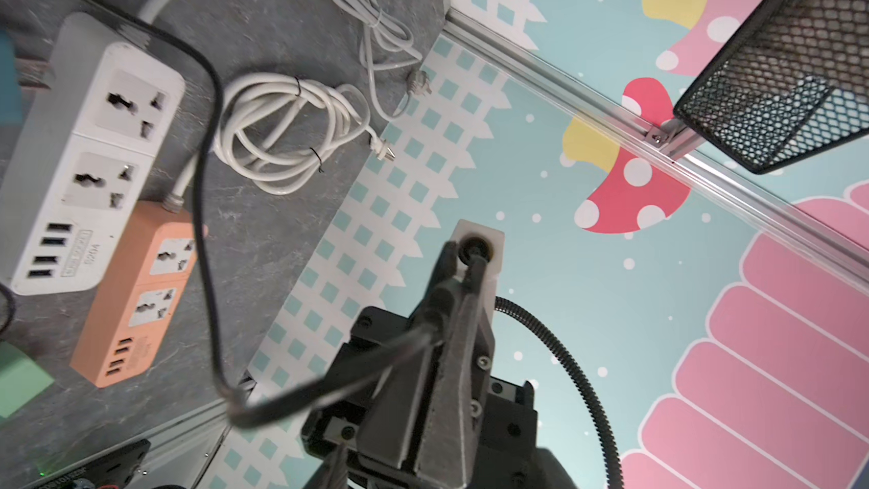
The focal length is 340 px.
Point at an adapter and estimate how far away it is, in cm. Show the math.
Location: (139, 294)
Edges: (98, 386), (174, 213)
Apparent span = √((174 − 98)² + (386 − 213)²) = 189 px
Real span ≈ 15.9 cm
Distance from the camera = focal length × real span ÷ apparent span = 340 × 15.9 ÷ 189 = 28.6 cm
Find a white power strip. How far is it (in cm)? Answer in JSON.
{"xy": [98, 123], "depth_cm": 19.8}
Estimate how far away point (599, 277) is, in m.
0.598
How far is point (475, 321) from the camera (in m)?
0.113
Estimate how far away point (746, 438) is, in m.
0.561
